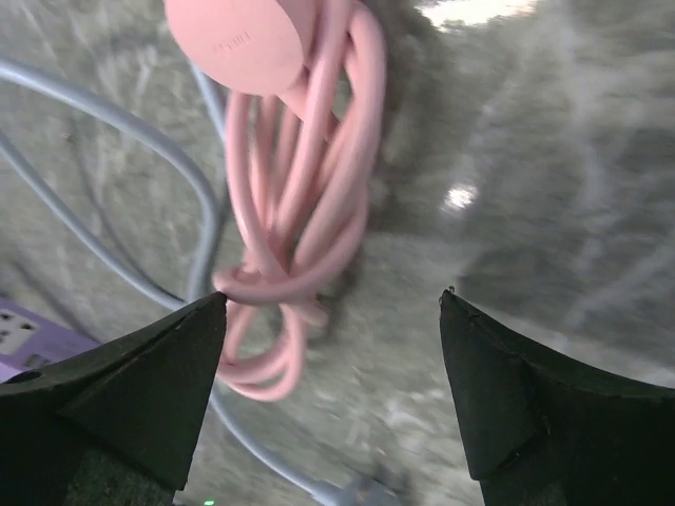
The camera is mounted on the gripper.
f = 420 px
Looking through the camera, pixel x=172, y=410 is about 11 cm away.
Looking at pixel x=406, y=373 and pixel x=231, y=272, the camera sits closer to pixel x=231, y=272.
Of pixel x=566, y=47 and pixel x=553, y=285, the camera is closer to pixel x=566, y=47.
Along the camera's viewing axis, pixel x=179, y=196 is 21 cm out.
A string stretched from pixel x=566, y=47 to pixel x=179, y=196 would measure 18 cm.
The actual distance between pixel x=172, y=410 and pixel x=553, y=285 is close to 12 cm.
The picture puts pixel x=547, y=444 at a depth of 7 cm.
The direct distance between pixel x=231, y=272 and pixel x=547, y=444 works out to 12 cm.
